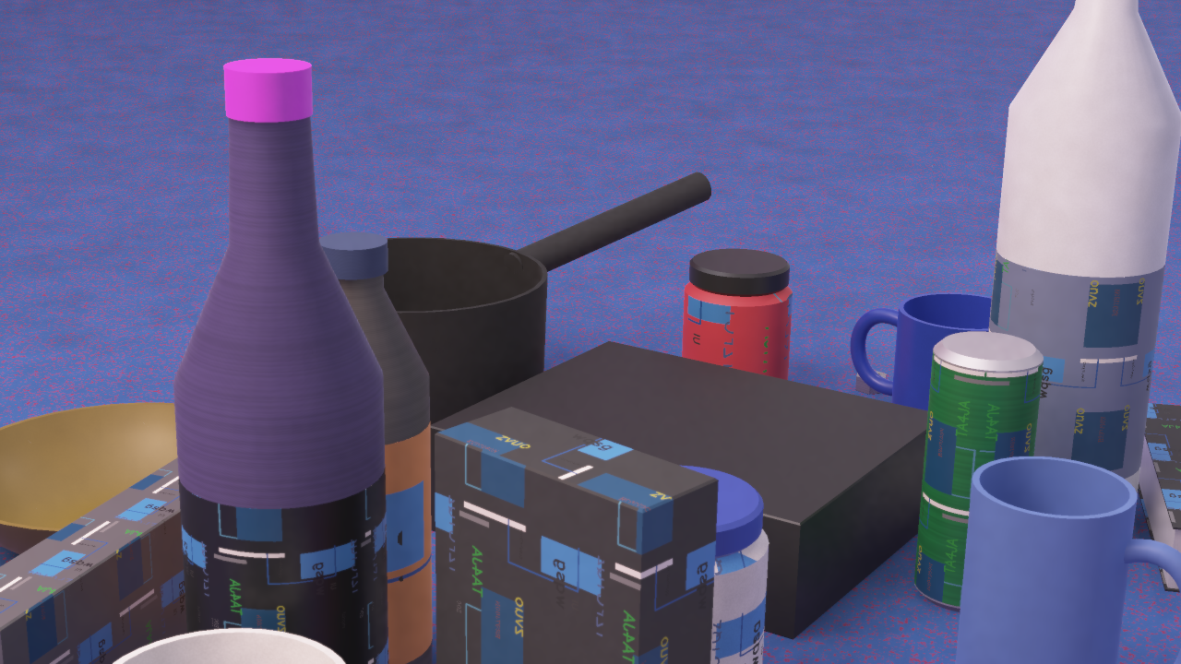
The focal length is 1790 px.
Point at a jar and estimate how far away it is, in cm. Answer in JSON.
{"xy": [739, 311], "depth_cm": 113.0}
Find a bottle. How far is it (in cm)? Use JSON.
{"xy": [280, 403], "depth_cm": 62.3}
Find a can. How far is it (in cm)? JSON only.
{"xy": [967, 437], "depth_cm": 86.6}
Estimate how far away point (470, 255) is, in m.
1.195
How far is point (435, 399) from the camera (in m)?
1.061
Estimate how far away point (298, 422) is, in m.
0.625
